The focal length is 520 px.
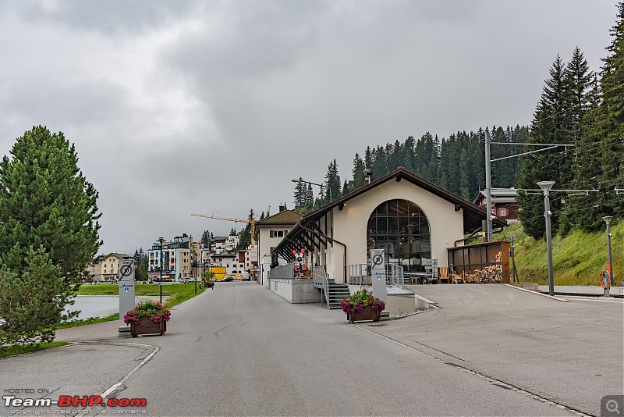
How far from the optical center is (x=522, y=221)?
50.2m

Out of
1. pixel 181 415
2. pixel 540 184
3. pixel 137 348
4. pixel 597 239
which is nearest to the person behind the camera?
pixel 181 415

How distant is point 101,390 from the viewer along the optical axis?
26.8ft

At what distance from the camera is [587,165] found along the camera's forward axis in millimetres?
43969

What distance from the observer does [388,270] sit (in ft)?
97.5

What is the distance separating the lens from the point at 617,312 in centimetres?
1554

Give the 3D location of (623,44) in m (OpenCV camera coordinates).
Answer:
(25.63, -13.50, 43.12)

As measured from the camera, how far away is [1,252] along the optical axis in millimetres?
15938

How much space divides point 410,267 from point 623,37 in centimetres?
3113

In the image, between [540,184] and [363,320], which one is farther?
[540,184]

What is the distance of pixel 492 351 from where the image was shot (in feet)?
34.5

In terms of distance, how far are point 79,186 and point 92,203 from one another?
250cm

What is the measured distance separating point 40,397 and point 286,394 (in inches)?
142

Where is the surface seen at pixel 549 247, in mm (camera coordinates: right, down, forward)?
(9603, 1561, 21203)

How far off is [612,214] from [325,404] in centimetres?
4104

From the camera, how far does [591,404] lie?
639cm

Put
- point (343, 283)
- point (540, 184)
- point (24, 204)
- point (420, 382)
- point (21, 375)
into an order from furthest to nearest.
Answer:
point (343, 283)
point (540, 184)
point (24, 204)
point (21, 375)
point (420, 382)

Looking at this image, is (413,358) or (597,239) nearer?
(413,358)

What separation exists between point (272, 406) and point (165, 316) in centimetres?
1097

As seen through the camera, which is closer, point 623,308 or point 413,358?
point 413,358

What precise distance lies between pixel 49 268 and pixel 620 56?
155 ft

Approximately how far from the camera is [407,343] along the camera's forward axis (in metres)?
12.3

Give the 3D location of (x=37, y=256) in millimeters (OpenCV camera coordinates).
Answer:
(-7409, 1296, 14172)
